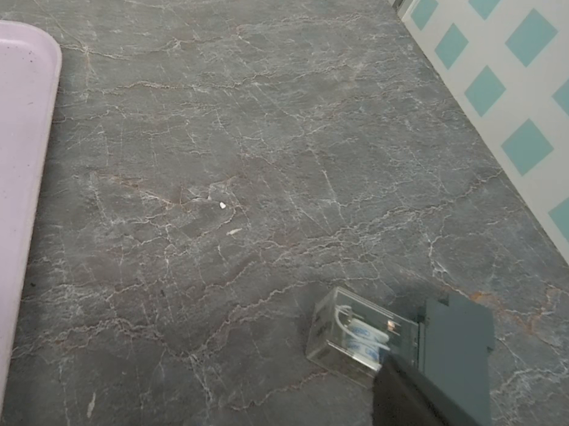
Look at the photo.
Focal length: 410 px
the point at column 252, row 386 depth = 181 millimeters
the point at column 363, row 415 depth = 195 millimeters
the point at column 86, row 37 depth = 258 millimeters
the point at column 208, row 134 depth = 251 millimeters
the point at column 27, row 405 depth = 139 millimeters
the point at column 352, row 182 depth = 274 millimeters
